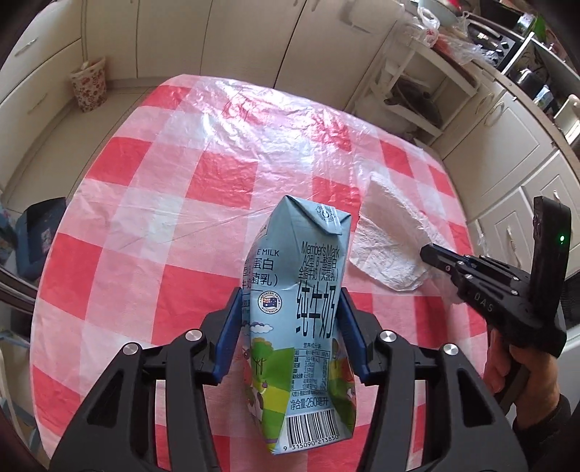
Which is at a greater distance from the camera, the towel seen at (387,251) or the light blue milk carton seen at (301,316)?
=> The towel
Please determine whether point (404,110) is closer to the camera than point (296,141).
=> No
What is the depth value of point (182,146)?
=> 18.3 centimetres
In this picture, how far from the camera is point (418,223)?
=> 19.1 centimetres
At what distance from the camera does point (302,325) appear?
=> 9.2 centimetres
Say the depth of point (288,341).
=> 8.9 centimetres
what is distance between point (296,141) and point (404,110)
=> 74.5 centimetres
